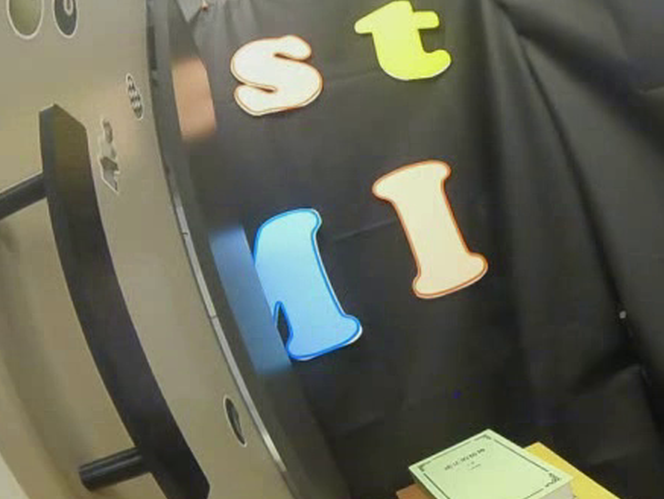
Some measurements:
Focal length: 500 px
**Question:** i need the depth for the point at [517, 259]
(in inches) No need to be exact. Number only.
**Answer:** 37

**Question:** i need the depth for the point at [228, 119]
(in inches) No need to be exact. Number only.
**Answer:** 38

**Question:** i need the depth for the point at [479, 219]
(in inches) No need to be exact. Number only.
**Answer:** 38

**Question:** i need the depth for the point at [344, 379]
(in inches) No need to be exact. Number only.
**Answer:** 35

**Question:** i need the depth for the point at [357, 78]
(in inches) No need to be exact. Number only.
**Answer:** 40

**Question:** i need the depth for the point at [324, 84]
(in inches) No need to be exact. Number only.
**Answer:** 40

